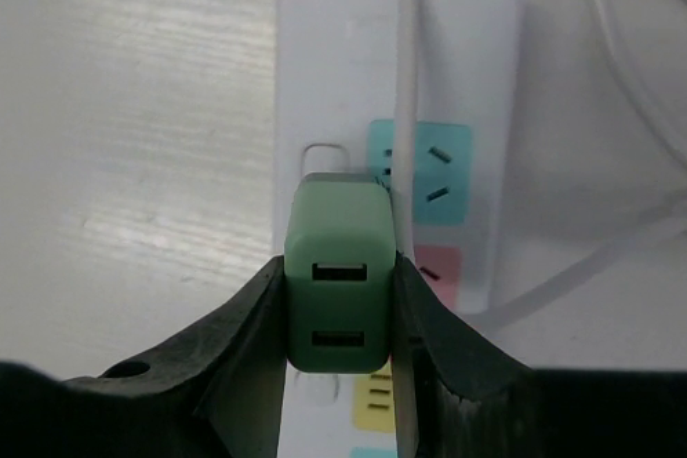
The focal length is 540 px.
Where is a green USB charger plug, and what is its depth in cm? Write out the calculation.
Location: (341, 231)
Edges: (286, 273), (392, 273)
Size in the image = 392 − 286 = 106 px
Real size ≈ 2.5 cm
Depth = focal length × real size / size in the image = 540 × 2.5 / 106 = 12.7 cm
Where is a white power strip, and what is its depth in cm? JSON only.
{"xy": [335, 83], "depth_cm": 17.3}
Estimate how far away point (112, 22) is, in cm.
20.1
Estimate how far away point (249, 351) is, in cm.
8.3
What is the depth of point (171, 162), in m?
0.213
